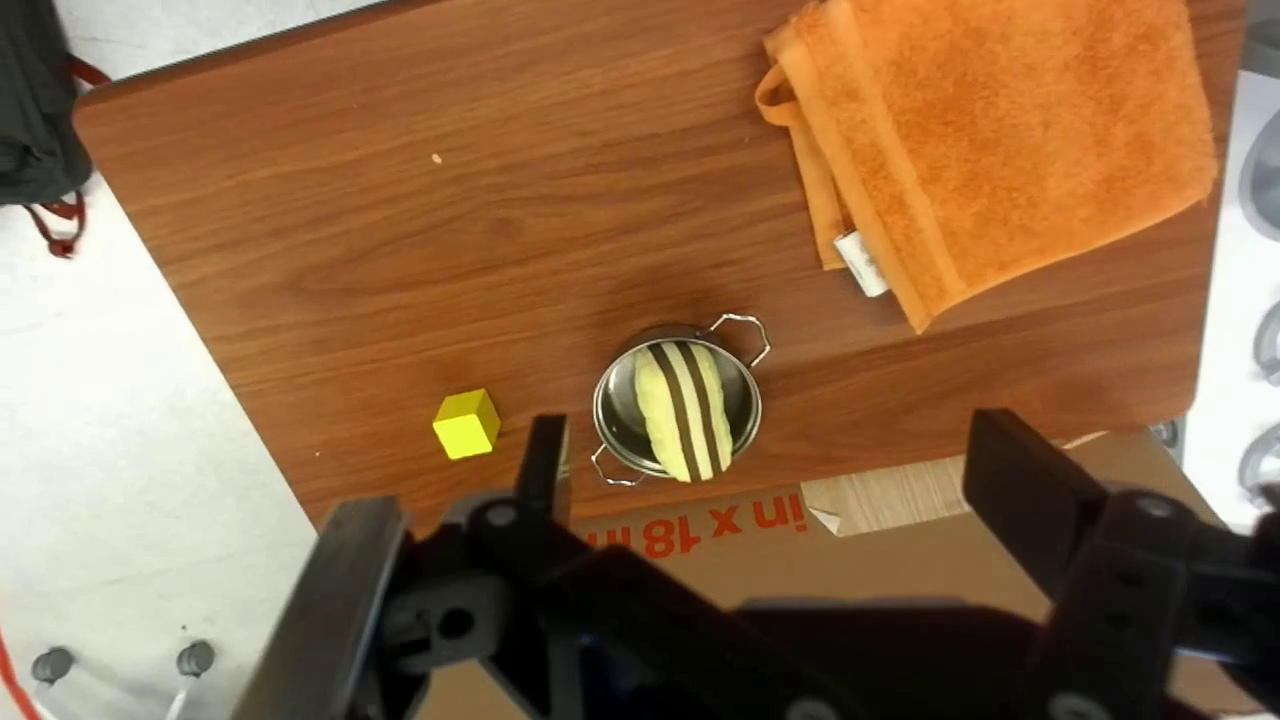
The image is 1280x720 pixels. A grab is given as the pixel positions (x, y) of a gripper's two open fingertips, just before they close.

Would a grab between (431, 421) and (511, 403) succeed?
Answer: Yes

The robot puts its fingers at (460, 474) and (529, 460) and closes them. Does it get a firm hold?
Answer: No

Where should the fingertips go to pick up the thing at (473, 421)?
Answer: [[431, 372], [521, 440]]

